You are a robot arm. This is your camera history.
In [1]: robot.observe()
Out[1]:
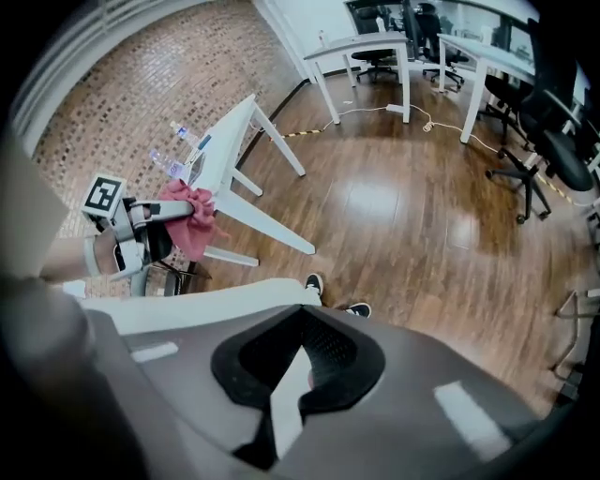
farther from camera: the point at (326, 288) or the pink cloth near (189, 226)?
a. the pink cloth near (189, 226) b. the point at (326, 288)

b.

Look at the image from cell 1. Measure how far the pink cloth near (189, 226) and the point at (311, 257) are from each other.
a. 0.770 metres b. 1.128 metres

a.

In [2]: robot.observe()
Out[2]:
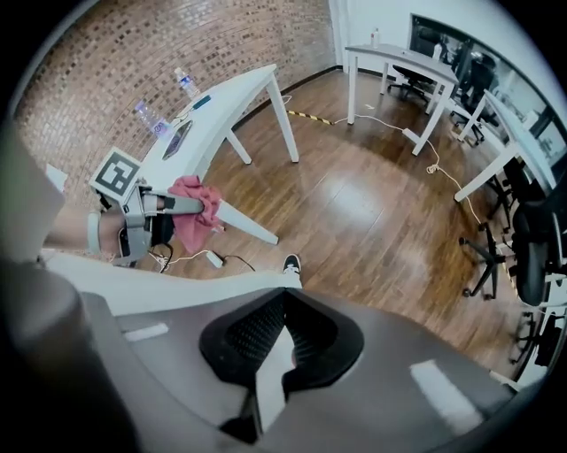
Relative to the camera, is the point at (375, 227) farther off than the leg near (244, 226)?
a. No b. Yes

b.

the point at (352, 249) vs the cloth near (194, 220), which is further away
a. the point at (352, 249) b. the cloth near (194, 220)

a.

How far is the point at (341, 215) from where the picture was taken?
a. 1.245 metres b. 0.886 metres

b.

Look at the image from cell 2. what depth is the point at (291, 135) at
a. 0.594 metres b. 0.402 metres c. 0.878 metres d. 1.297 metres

c.

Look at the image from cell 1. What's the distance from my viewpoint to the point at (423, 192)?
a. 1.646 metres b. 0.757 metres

b.

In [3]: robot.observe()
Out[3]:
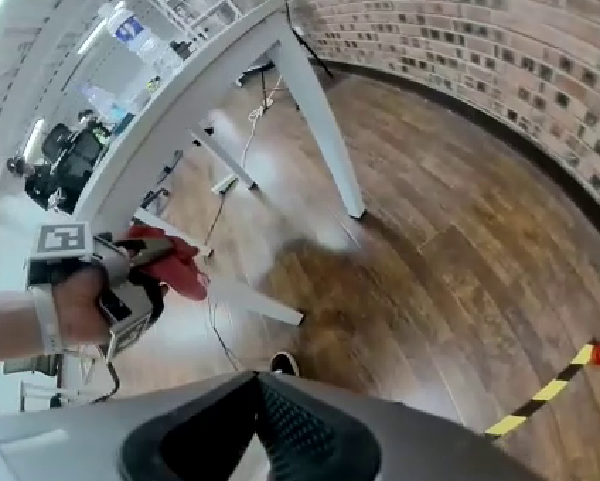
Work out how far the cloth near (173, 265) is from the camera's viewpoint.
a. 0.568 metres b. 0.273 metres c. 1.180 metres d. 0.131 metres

b.

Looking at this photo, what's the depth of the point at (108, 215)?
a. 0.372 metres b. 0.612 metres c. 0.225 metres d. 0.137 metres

c.

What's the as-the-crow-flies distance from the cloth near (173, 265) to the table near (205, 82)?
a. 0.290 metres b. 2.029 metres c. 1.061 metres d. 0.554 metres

a.

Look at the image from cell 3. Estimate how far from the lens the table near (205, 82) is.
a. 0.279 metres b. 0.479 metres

a.

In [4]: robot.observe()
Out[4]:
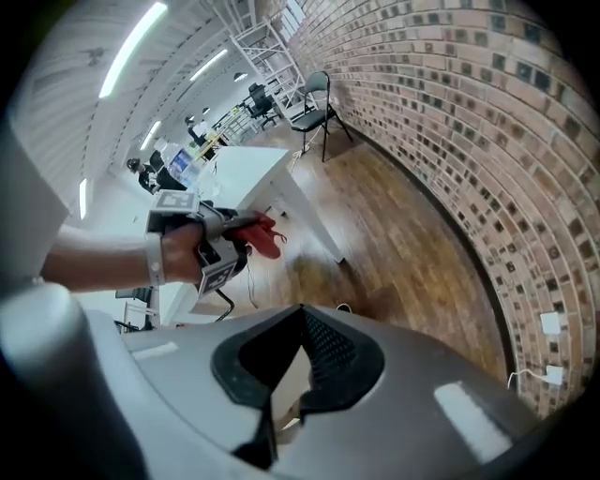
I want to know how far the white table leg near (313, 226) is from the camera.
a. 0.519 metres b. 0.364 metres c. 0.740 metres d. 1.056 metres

a.

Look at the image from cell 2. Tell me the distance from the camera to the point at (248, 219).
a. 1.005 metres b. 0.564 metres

b.

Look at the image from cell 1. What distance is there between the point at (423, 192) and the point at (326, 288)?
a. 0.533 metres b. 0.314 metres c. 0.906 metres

c.

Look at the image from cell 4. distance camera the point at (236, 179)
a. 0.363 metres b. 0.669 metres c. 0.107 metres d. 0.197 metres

a.

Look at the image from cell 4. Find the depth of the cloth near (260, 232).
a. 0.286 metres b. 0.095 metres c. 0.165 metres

a.

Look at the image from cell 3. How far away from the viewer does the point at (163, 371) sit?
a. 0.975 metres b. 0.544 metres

a.

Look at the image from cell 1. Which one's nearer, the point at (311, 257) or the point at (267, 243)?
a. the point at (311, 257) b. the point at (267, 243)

a.

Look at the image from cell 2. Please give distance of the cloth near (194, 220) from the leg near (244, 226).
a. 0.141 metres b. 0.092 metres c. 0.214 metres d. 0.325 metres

d.

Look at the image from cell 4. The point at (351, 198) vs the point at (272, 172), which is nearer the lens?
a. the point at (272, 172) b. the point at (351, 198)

a.

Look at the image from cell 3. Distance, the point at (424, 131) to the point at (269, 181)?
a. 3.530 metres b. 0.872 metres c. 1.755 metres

b.

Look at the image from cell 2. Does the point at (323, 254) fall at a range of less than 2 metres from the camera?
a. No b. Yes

b.

